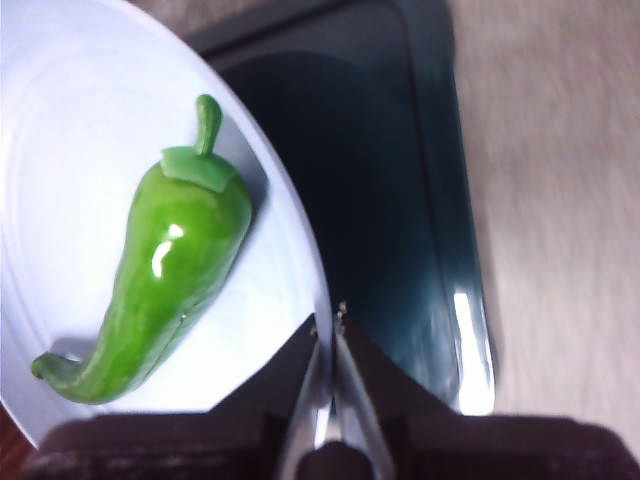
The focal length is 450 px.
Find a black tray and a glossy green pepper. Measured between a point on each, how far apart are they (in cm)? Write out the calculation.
Black tray: at (400, 180), depth ≈ 15.8 cm
Glossy green pepper: at (171, 264), depth ≈ 13.5 cm
Difference across the image ≈ 7.8 cm
Depth difference = 15.8 - 13.5 = 2.3 cm
Straight-line distance = √(difference across the image² + depth difference²) = √(7.8² + 2.3²) = 8.1 cm
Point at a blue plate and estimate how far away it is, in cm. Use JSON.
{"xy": [70, 150], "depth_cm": 17.1}
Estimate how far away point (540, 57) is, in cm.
13.5
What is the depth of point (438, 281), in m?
0.159
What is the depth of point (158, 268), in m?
0.135
